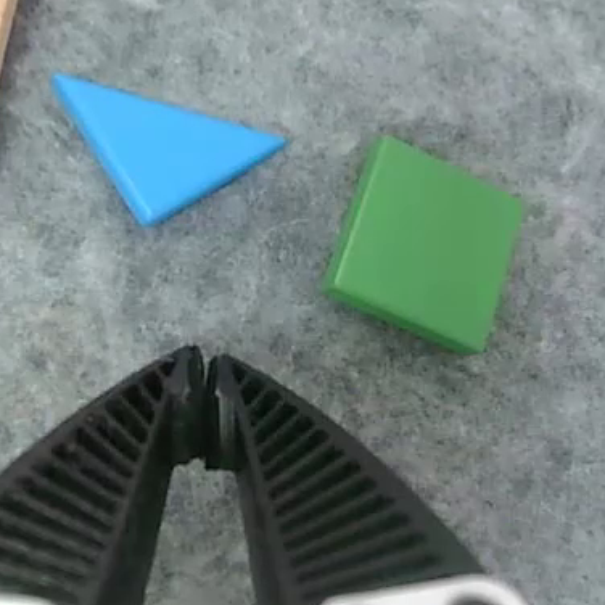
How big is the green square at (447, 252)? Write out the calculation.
Actual span ≈ 3.6 cm
Opposite edges: (346, 216), (505, 273)
Span in pixels = √((505 − 346)² + (273 − 216)²) = 169 px
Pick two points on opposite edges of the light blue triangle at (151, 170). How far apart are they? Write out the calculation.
Actual span ≈ 2.4 cm
Opposite edges: (137, 219), (170, 105)
Span in pixels = √((170 − 137)² + (219 − 105)²) = 119 px
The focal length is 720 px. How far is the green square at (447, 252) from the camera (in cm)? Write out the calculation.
Distance from the camera = focal length × actual span / span in pixels = 720 × 3.6 / 169 = 15.3 cm
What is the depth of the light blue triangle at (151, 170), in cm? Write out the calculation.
Distance from the camera = focal length × actual span / span in pixels = 720 × 2.4 / 119 = 14.5 cm
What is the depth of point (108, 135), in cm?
14.2
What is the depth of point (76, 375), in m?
0.14
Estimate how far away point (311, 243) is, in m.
0.16
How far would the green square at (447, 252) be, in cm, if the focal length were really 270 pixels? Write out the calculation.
Distance from the camera = focal length × actual span / span in pixels = 270 × 3.6 / 169 = 5.8 cm
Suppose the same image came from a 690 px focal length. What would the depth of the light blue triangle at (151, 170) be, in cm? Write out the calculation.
Distance from the camera = focal length × actual span / span in pixels = 690 × 2.4 / 119 = 13.9 cm
